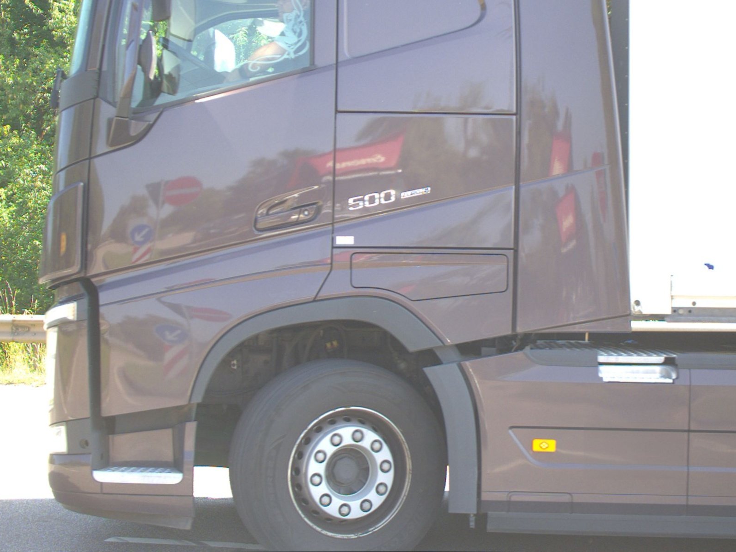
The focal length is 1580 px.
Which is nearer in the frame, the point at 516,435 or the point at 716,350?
the point at 516,435

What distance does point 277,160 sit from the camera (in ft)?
23.4

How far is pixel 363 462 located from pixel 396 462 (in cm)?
17

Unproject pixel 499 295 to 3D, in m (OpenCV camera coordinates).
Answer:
(0.59, 0.09, 7.08)

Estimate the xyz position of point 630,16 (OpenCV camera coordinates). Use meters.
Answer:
(1.18, -1.16, 7.11)

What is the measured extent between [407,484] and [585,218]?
4.76ft

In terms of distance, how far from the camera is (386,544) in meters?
7.11

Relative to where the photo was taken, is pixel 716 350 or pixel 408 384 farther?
pixel 716 350

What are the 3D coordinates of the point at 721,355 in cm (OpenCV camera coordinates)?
(181, 41, 810)

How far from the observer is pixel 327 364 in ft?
25.1

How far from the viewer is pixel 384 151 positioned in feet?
23.3

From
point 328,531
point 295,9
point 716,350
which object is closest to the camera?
point 328,531

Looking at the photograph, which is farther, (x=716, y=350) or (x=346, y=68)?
(x=716, y=350)

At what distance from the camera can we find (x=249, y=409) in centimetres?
807

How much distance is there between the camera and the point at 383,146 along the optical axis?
7.10 meters

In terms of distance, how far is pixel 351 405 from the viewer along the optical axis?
7018 mm

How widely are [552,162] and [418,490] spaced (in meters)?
1.59

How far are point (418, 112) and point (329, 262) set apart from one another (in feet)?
2.57

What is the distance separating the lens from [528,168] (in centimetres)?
711

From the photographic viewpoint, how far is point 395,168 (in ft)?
23.4

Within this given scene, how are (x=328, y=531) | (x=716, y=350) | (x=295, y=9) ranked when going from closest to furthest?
1. (x=328, y=531)
2. (x=716, y=350)
3. (x=295, y=9)

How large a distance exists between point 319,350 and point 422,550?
1152 millimetres

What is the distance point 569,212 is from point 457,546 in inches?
64.1
